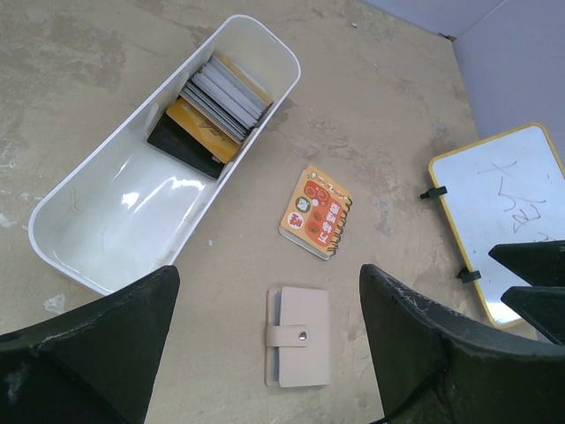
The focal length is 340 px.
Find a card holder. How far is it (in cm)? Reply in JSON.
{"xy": [297, 333], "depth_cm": 37.7}
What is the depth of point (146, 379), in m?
0.111
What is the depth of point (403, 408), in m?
0.095
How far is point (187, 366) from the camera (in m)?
0.334
